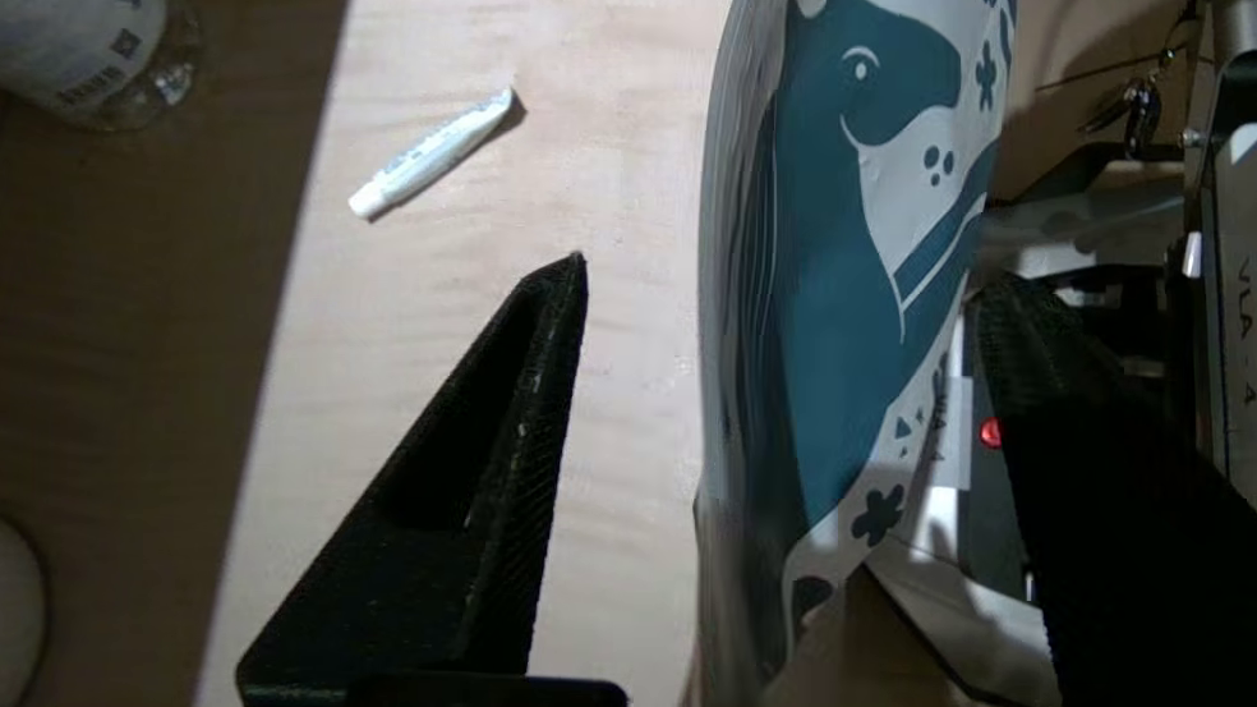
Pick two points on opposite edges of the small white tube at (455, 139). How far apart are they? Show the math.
True size ≈ 7.3 cm
Opposite edges: (354, 213), (517, 96)
Apparent size = sqrt((517 - 354)^2 + (213 - 96)^2) = 201 px
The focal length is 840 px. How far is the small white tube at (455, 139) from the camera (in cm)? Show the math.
Distance = focal length * true size / apparent size = 840 * 7.3 / 201 = 30.5 cm
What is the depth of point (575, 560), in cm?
26.8
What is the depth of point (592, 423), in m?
0.278
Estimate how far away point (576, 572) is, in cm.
26.7
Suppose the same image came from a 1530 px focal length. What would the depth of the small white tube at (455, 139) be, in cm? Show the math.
Distance = focal length * true size / apparent size = 1530 * 7.3 / 201 = 55.6 cm
